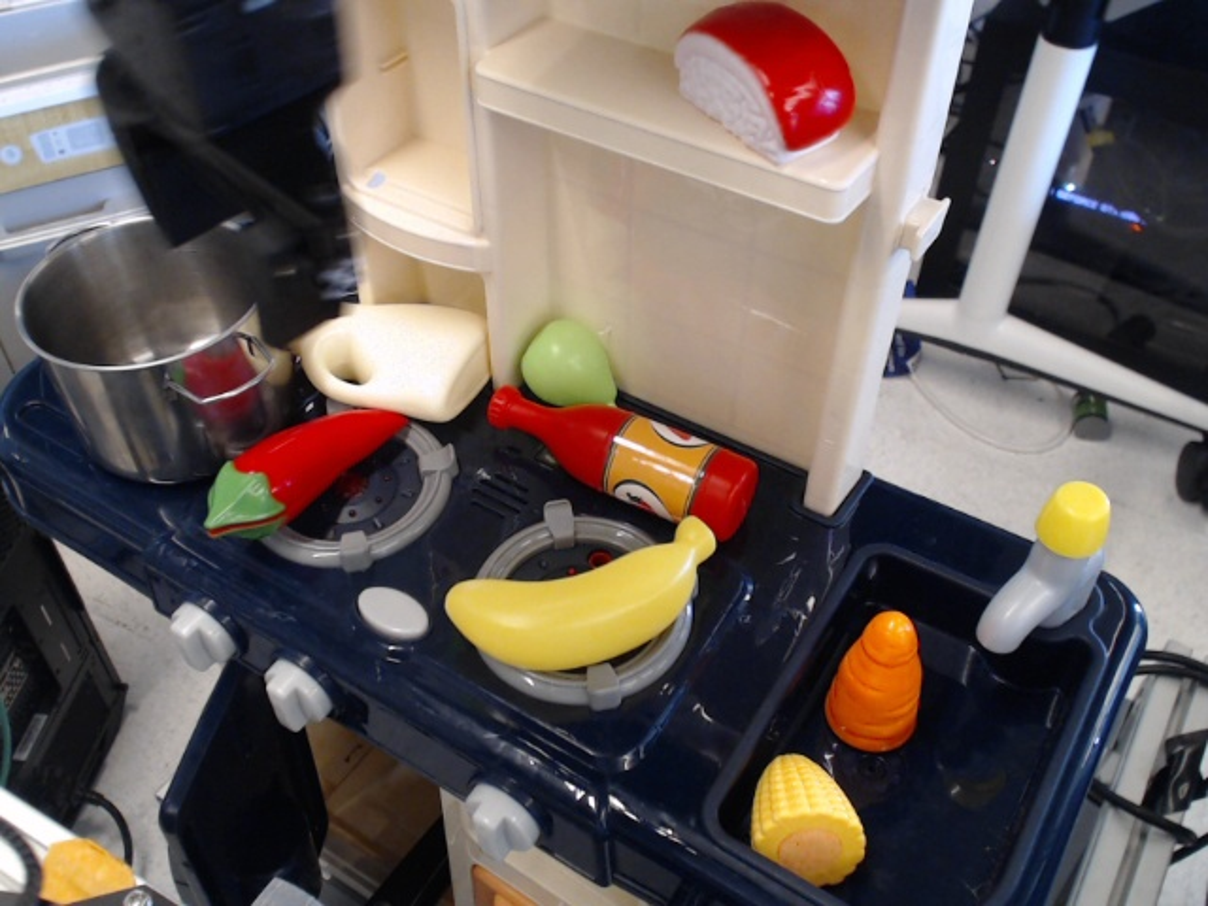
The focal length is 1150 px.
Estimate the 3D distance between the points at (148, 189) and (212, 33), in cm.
8.1
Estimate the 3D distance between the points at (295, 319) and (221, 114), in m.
0.065
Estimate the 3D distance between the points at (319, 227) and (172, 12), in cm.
5.7
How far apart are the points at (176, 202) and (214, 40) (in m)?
0.087
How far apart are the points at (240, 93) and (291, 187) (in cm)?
2.7
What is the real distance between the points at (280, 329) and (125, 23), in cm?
8.5
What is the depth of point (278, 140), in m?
0.287
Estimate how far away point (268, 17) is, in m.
0.273
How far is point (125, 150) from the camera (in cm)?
31.6
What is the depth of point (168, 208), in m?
0.341
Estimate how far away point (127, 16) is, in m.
0.265
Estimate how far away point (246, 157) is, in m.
0.283
